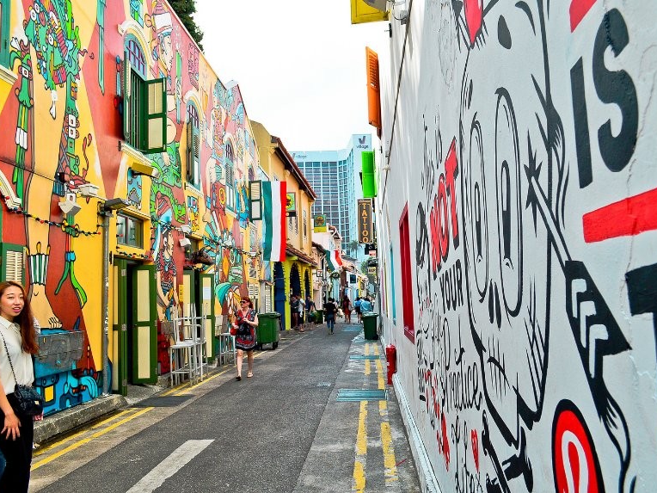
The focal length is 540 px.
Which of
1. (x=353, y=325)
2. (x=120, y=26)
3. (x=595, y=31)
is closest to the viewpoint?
(x=595, y=31)

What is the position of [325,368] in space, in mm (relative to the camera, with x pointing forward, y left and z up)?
(12887, 77, -2924)

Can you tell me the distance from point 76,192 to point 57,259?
3.67 feet

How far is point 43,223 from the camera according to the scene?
24.4ft

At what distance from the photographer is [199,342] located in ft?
38.7

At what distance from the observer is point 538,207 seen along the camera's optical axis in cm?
162

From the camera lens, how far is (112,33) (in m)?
9.68

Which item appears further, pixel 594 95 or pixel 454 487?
pixel 454 487

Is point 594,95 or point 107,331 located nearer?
point 594,95

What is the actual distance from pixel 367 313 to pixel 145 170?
1261cm

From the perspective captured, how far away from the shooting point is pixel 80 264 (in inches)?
332

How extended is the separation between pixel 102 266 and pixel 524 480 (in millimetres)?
8533

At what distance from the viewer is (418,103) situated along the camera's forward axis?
4445 millimetres

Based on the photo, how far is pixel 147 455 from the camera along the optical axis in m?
6.10

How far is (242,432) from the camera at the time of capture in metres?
7.03

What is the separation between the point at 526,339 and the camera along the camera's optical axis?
1787mm

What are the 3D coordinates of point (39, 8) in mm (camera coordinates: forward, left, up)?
(7517, 4113, 3385)

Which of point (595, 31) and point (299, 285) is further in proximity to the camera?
point (299, 285)

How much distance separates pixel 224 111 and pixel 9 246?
440 inches

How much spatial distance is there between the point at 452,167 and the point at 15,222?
6.11 meters

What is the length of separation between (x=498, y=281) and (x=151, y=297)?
9.29m

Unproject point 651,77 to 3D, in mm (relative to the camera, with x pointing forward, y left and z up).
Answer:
(1002, -589, 309)

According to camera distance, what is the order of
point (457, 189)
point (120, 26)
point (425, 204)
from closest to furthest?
point (457, 189) → point (425, 204) → point (120, 26)
